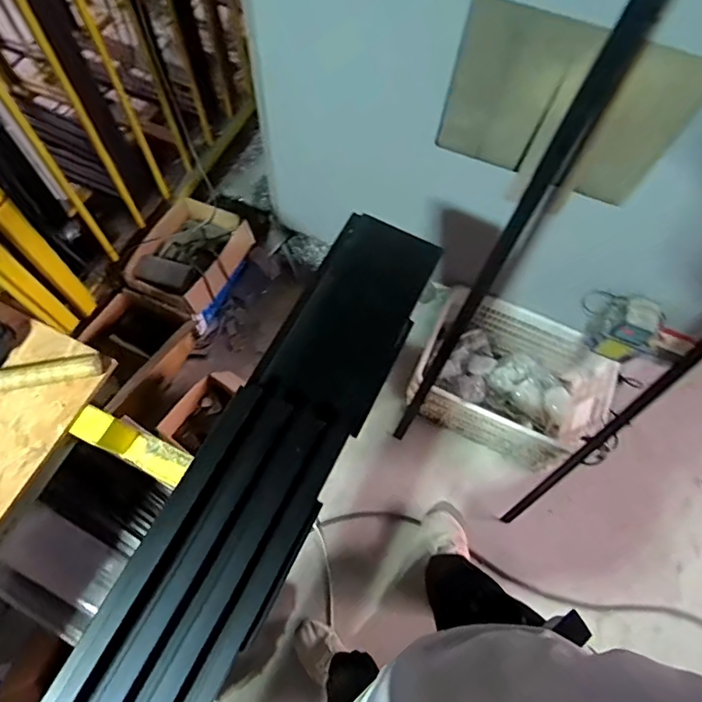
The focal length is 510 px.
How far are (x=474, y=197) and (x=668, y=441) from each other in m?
1.038

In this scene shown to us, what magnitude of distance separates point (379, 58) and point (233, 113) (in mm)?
1035

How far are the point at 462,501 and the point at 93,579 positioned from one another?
103.9 cm

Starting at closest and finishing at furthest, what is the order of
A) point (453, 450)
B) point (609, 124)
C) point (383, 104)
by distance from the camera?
point (609, 124) → point (383, 104) → point (453, 450)

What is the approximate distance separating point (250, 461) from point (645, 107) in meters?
0.879

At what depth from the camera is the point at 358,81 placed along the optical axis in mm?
1034

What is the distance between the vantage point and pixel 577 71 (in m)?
0.834

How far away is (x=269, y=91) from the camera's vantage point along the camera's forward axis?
1.141 m

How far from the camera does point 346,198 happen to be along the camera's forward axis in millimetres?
1257

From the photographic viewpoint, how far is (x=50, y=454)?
676 millimetres

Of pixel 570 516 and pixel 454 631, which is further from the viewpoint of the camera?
pixel 570 516

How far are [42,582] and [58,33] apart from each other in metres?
1.267

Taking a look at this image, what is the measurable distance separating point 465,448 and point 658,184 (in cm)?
91.3

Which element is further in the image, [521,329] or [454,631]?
[521,329]

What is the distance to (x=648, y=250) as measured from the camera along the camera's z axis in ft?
3.813

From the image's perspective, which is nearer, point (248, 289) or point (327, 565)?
point (327, 565)

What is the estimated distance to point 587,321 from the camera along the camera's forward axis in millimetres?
1405

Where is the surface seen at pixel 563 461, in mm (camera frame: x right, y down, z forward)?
(613, 319, 1460)

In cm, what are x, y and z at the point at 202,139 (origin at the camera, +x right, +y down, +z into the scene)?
(-52.4, -74.7, 179.4)

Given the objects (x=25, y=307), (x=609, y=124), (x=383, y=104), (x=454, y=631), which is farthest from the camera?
(x=25, y=307)

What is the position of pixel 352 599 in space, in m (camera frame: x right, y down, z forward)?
(0.005, 0.677, 1.381)

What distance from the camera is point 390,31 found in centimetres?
94.2

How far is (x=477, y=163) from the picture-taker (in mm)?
1110
